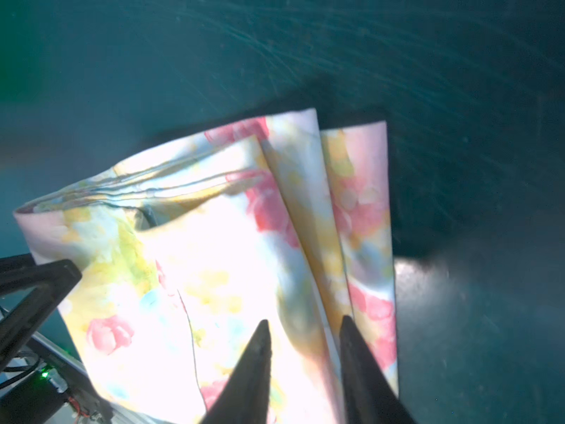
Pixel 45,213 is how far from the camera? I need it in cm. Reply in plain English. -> Pixel 45,213 is at a depth of 14.8 centimeters.
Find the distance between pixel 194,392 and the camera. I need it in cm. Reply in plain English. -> The distance between the lens and pixel 194,392 is 17.2 centimeters.
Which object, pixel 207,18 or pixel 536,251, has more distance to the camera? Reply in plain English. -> Between pixel 207,18 and pixel 536,251, the object deeper in the scene is pixel 207,18.
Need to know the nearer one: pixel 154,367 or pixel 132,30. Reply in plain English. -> In this photo, of pixel 154,367 and pixel 132,30, the one closer to the camera is pixel 132,30.
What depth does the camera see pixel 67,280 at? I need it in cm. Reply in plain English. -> Pixel 67,280 appears at a camera distance of 14.5 centimeters.
